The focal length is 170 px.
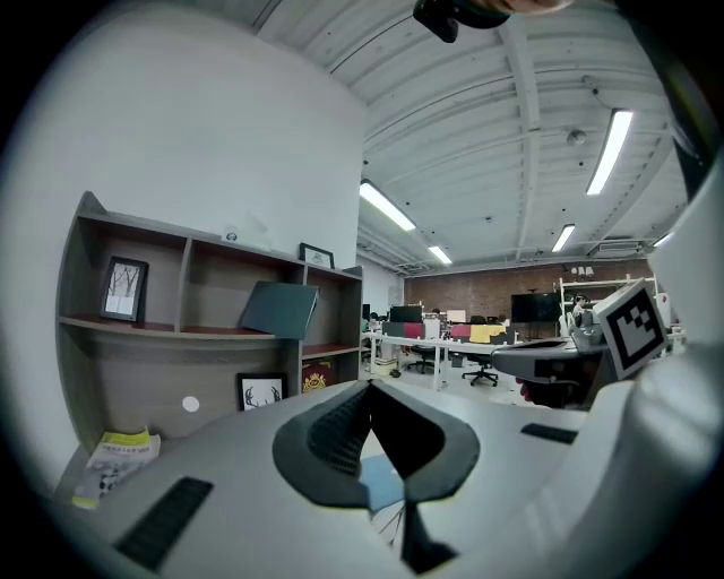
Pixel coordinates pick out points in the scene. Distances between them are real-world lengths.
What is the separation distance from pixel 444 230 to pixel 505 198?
1.349 metres

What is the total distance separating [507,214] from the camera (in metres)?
2.320

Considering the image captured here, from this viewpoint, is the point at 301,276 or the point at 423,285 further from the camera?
the point at 423,285

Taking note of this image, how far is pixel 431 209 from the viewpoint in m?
2.618

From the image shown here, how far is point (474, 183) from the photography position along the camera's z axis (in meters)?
1.866

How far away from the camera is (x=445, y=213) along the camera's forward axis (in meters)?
2.648

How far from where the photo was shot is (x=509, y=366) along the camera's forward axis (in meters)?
0.147

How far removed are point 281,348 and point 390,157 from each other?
7.194 ft

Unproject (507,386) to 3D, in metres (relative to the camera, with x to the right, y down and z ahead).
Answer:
(2.314, 1.517, 2.104)

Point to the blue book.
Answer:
(381, 482)

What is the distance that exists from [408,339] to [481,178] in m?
2.537

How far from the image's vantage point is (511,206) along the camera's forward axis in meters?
2.097

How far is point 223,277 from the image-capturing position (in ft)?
1.375

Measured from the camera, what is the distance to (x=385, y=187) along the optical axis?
7.203 ft

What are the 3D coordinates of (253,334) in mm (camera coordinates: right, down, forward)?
(-281, 104, 383)

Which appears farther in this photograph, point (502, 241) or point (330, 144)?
point (502, 241)

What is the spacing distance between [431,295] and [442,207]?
10.862ft

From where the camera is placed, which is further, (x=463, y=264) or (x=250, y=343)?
(x=463, y=264)
